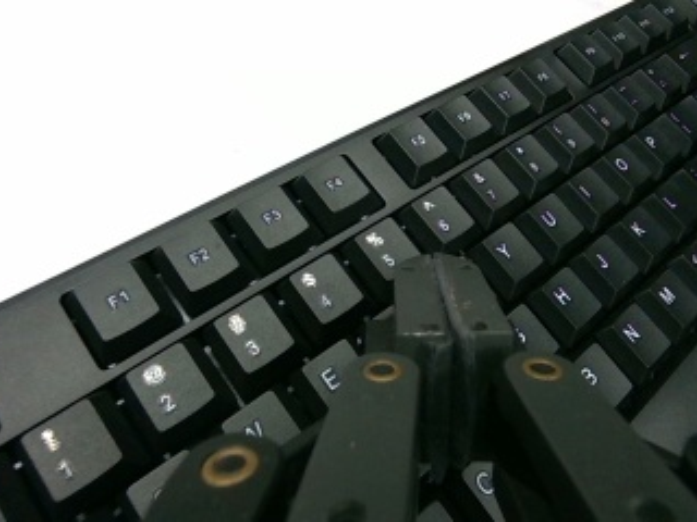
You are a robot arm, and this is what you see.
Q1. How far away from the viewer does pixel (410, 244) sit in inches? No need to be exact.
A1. Maybe 5 inches.

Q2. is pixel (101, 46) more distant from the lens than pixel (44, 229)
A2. yes

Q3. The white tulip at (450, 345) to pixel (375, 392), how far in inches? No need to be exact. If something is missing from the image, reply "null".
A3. null

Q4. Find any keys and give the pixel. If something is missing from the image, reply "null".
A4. (610, 196)

